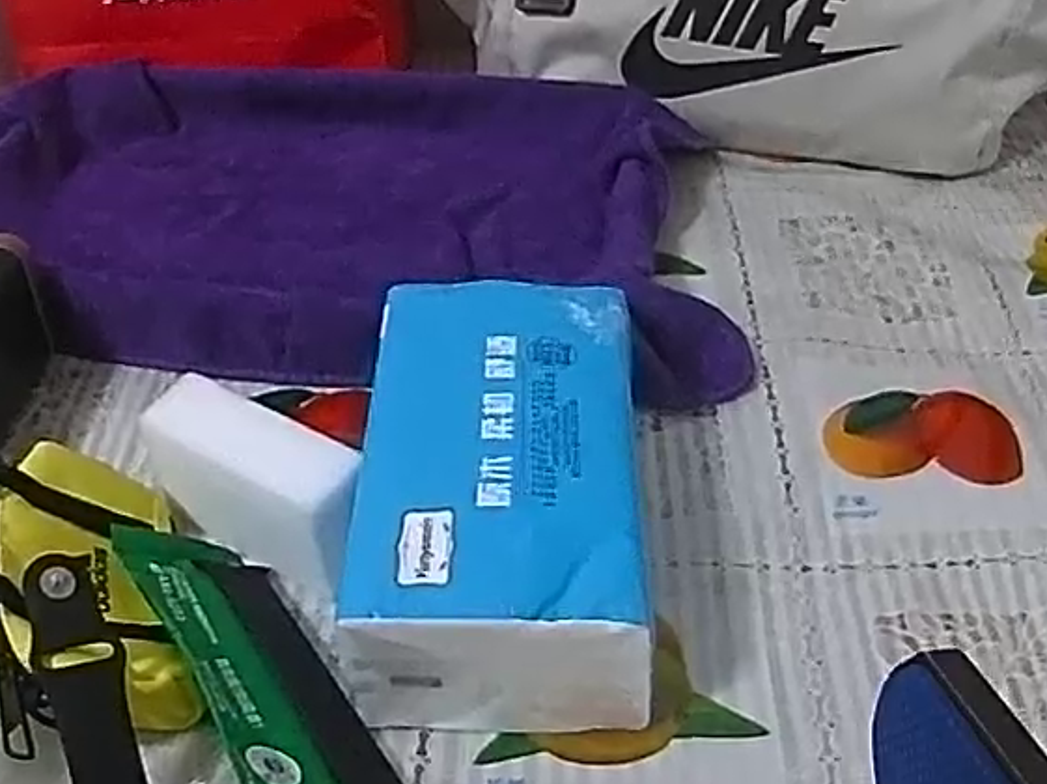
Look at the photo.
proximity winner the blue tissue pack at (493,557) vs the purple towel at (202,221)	The blue tissue pack
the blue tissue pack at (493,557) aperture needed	8.5 centimetres
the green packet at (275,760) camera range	30.4 centimetres
